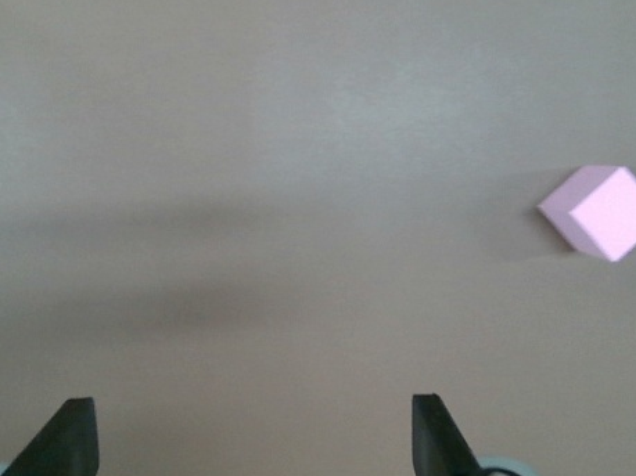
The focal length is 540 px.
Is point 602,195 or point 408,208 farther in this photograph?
point 408,208

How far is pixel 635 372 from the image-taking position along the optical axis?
557mm

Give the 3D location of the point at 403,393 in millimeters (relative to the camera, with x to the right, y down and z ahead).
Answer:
(86, 156, 552)

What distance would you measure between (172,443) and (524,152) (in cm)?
45.4

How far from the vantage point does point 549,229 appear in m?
0.532

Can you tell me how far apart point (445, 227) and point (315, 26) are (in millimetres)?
229

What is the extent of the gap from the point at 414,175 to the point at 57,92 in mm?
353

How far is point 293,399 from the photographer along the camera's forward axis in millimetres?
549

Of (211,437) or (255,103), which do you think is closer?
(255,103)

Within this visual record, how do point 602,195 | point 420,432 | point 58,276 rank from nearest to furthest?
point 420,432, point 602,195, point 58,276

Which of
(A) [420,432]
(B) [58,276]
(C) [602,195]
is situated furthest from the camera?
(B) [58,276]

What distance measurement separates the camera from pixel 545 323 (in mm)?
546

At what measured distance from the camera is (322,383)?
547 mm

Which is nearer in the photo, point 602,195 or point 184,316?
point 602,195

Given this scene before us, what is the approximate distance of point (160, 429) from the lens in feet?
1.799

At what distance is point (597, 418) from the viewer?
1.847 ft

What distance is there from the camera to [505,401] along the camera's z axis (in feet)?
1.828

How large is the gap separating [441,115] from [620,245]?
0.631 ft

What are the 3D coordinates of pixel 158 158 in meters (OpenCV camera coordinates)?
(-0.154, -0.077, 0.507)

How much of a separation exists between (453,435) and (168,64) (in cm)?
45.6

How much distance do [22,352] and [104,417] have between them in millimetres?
105

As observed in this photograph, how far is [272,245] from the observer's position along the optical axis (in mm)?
524

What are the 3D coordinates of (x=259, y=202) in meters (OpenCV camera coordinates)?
(-0.057, -0.035, 0.518)
